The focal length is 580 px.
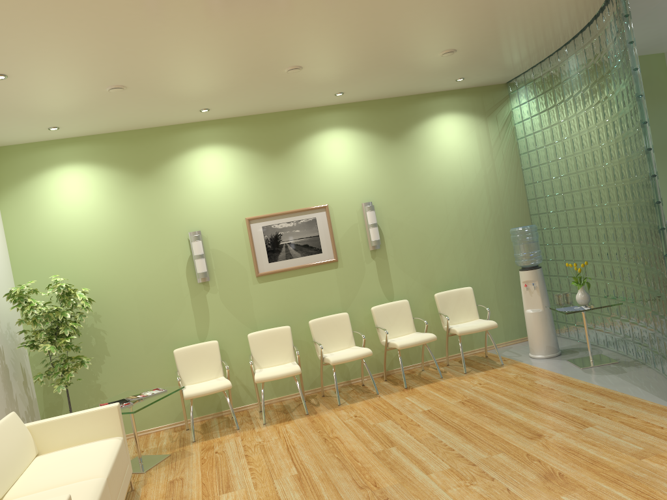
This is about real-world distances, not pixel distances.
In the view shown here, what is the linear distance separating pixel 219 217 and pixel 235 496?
325 cm

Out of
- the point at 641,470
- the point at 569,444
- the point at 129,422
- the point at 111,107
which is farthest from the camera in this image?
the point at 129,422

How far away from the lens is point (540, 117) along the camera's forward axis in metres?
6.93

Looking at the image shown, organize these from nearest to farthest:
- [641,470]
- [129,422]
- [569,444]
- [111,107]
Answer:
1. [641,470]
2. [569,444]
3. [111,107]
4. [129,422]

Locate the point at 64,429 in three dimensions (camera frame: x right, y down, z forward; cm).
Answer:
(-215, 144, 462)

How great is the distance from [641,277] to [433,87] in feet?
10.6

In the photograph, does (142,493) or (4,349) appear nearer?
(142,493)

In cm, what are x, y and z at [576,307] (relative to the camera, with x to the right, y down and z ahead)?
(251, 59, 596)

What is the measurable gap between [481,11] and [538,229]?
3.55 m

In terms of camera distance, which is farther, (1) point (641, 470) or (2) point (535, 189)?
(2) point (535, 189)

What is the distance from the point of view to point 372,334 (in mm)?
7026

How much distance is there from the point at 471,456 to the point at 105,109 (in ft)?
14.6

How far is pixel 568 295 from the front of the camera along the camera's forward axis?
20.3ft

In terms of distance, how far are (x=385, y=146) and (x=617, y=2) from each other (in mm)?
3134

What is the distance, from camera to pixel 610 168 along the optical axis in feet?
18.5

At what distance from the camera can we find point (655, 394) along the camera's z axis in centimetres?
483

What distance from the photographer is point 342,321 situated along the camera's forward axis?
6763 millimetres

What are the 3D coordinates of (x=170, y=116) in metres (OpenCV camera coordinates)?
(-1.74, -1.42, 6.16)

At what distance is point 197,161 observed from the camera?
6579 millimetres

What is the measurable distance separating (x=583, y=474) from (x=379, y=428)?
1951 mm

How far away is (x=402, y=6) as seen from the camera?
4.24m

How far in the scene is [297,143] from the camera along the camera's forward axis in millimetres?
6859
